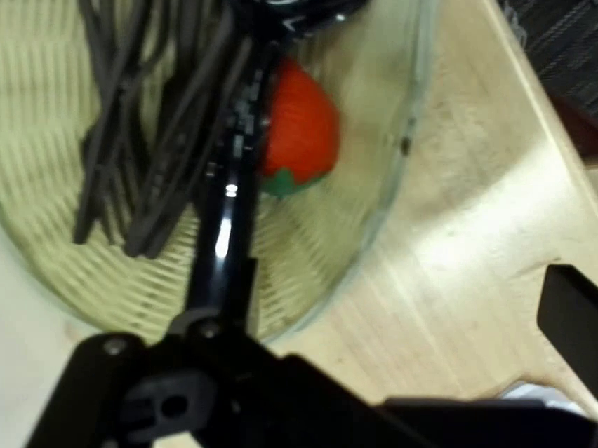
Prompt: Which object, pixel (249, 120) or pixel (37, 204), has more distance to the camera?
Response: pixel (37, 204)

Prompt: distance camera the red fruit at (304, 127)
Measure in centimeters.
Response: 18.5

Prompt: Measure the black spoon at (241, 148) to the red fruit at (304, 127), straight line. Measure in centimeters.
Response: 2.4

Prompt: the depth at the black spoon at (241, 148) in centimeters?
Response: 18.1

